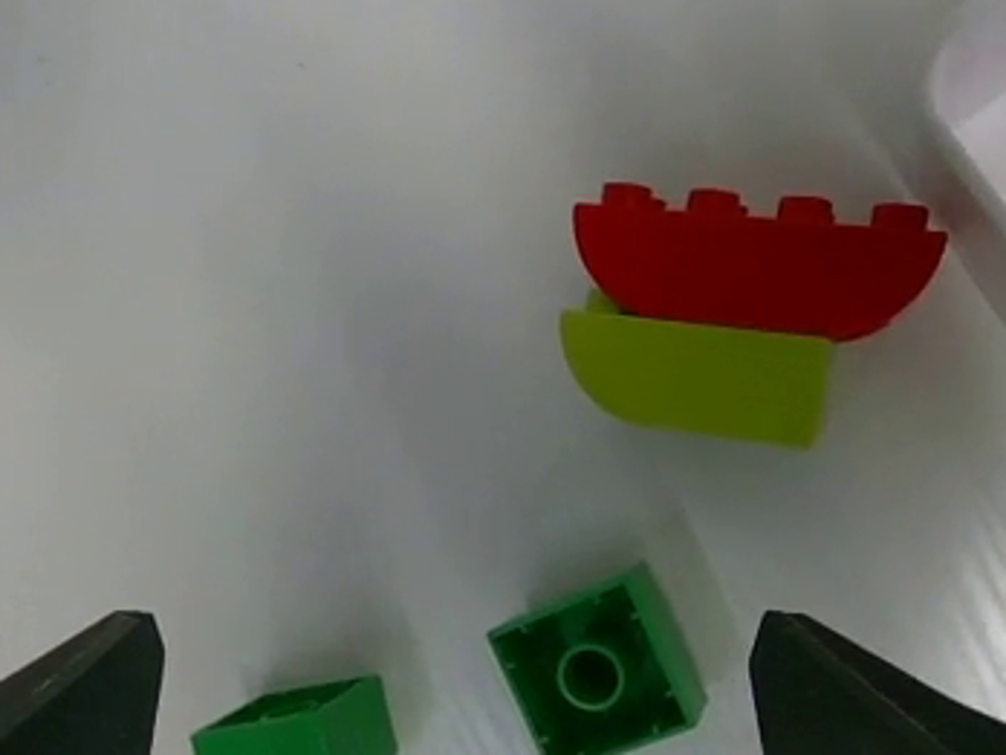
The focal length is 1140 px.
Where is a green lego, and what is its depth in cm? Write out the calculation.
Location: (599, 669)
Edges: (569, 599), (632, 748)
Size in pixels = sqrt((632 - 569)^2 + (748 - 599)^2) = 162 px
Physical size: about 3.1 cm
Depth = focal length * physical size / size in pixels = 1140 * 3.1 / 162 = 21.8 cm
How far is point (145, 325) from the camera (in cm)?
26.9
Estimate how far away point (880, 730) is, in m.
0.10
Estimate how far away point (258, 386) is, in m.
0.26
